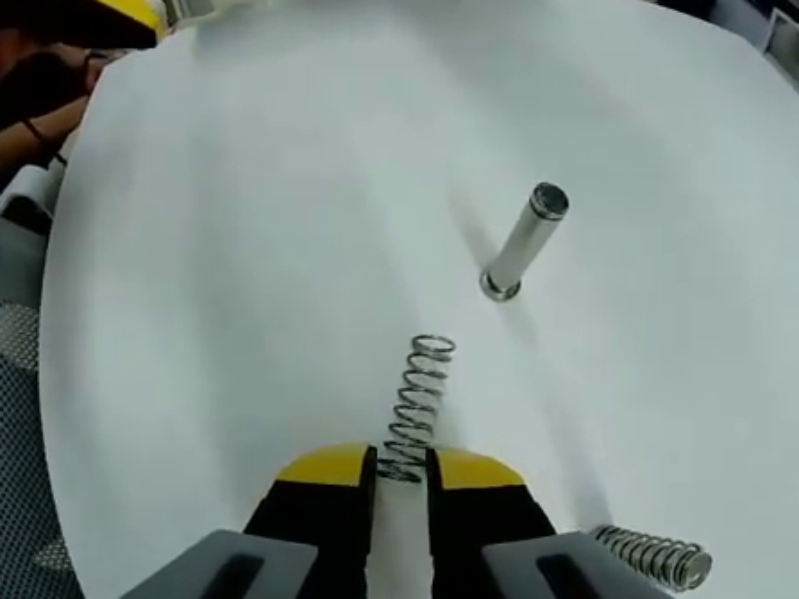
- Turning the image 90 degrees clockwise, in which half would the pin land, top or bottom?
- Bottom.
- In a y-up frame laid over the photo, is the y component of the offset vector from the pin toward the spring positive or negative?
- Negative.
